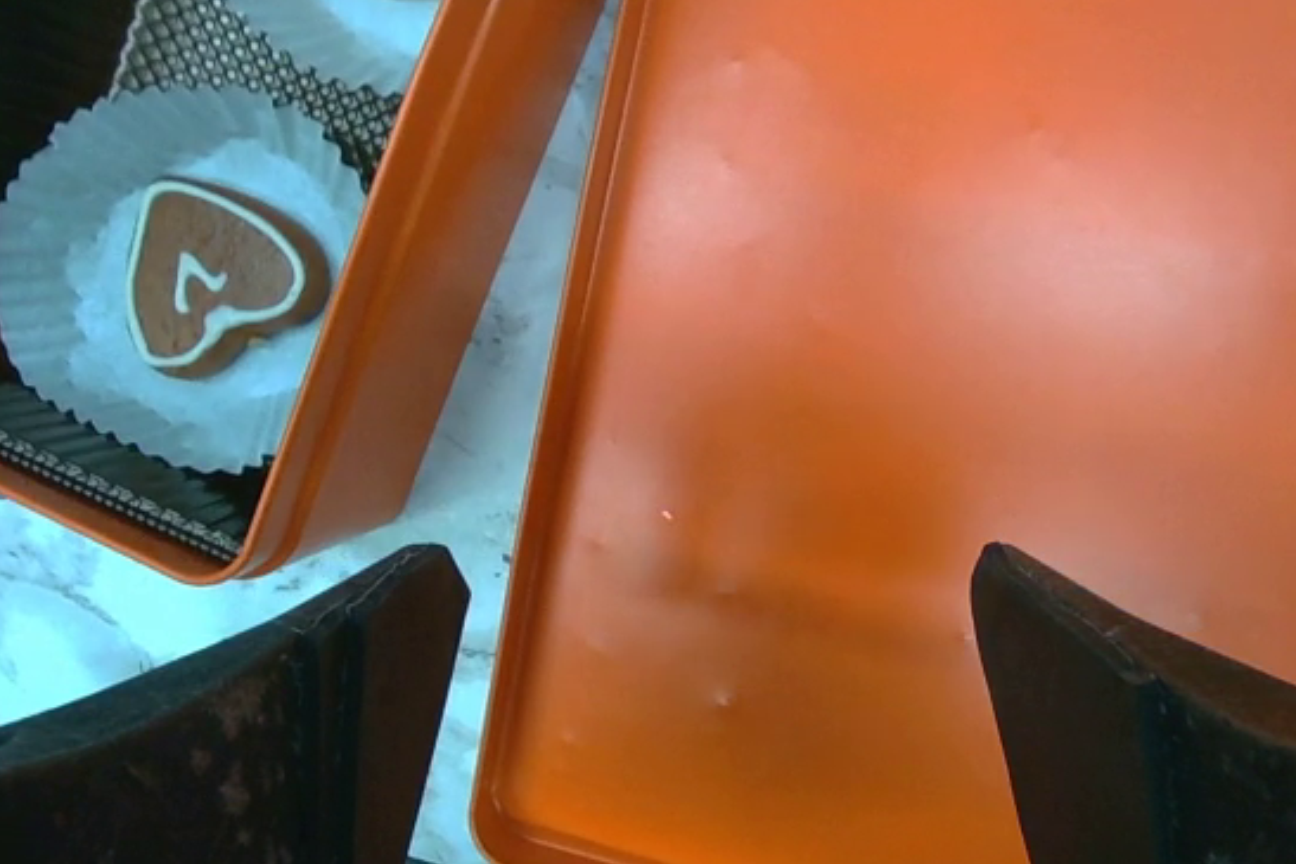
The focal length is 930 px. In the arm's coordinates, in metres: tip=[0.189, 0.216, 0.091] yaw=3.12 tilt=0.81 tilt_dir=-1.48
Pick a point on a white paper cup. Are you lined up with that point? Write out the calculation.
White paper cup: pixel (65, 218)
Going straight down, the gripper lands at: (759, 508)
Error right in the image ≈ -0.159 m
Error up in the image ≈ 0.071 m
Image right, in the arm's axes = (cos(yaw), sin(yaw)) = (cos(3.12), sin(3.12)) = (-1.000, 0.022)
Image up, in the arm's axes = (-sin(yaw), cos(yaw)) = (-0.022, -1.000)
Move = error right × image right + error up × image up = -0.159 × (-1.000, 0.022) + 0.071 × (-0.022, -1.000) = (0.157, -0.074) m
Goal = tip + move = (0.189, 0.216) + (0.157, -0.074) = (0.346, 0.142) m
Length of the move = √(0.157² + (-0.074)²) = 0.174 m
Lined up (within 0.02 m)? 0.174 ≥ 0.02, so no
